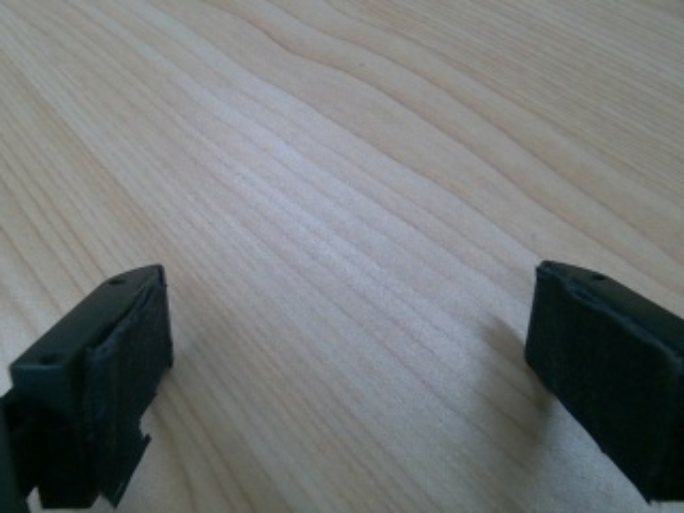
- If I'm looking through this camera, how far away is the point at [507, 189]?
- about 128 mm
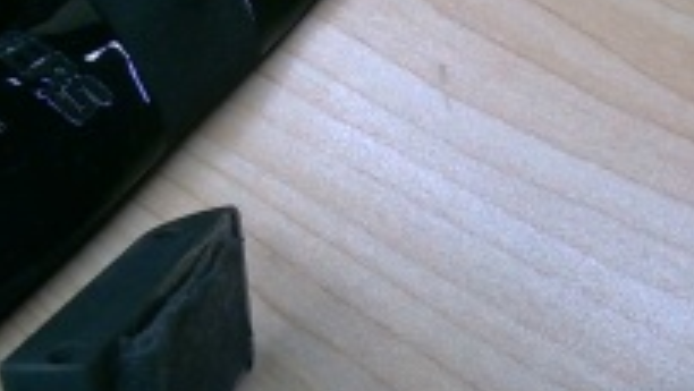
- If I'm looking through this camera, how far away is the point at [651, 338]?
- about 98 mm
